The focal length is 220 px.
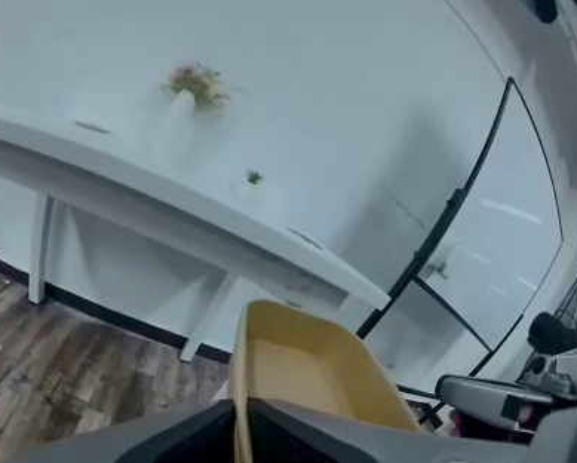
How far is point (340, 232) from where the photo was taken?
949 mm

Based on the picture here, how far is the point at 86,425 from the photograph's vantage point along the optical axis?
330 millimetres

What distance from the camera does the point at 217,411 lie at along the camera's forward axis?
0.242 ft

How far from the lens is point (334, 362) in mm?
178

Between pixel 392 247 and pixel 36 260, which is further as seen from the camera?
pixel 392 247

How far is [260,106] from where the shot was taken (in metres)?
0.749

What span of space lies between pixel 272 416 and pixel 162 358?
98.8 cm

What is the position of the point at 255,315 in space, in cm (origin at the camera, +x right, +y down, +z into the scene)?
(-2.5, 6.6, 16.7)

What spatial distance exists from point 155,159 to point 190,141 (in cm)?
15.0

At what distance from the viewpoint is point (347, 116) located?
2.770 feet

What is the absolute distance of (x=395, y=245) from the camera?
3.445 feet

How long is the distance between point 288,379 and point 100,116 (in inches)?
36.61

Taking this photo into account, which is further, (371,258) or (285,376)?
(371,258)

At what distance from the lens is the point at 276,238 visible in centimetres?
24.0

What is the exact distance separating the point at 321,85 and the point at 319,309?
80.1 cm

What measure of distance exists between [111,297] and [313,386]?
0.966m

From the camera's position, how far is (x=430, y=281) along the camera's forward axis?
743 millimetres

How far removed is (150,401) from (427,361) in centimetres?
185.6

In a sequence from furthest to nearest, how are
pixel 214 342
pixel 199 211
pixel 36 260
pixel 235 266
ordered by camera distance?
pixel 214 342 → pixel 36 260 → pixel 235 266 → pixel 199 211

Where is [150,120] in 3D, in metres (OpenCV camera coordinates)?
(-0.434, -0.394, 0.651)

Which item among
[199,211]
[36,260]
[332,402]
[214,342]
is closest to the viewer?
[332,402]

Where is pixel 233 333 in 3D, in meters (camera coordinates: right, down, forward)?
(-0.245, 0.468, 0.940)

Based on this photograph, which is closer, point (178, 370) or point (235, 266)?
point (235, 266)
